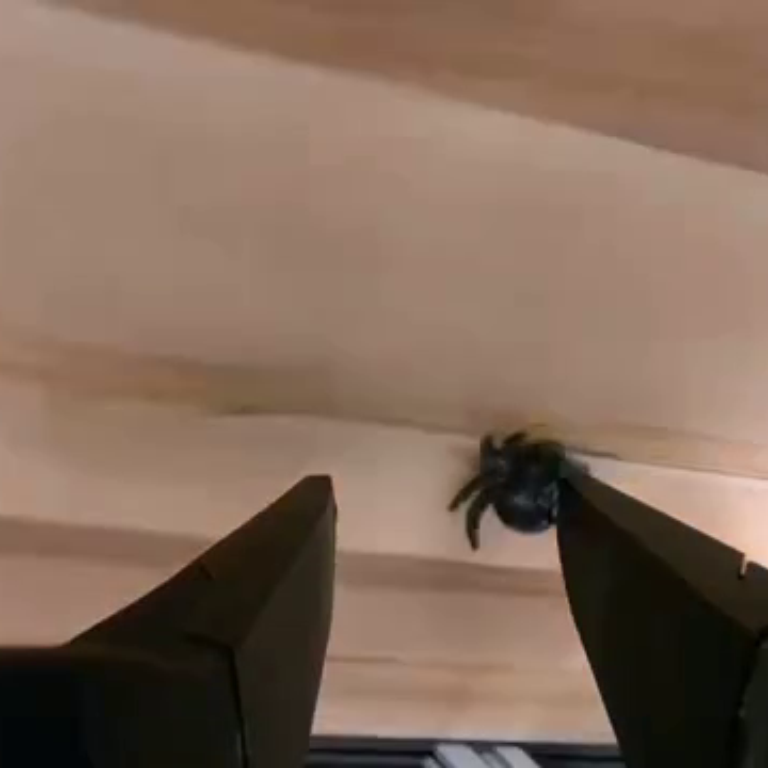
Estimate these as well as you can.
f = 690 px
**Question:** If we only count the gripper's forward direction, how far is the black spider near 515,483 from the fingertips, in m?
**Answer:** ~0.005 m

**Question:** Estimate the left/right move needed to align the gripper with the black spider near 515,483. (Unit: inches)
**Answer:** Right 0.4 in

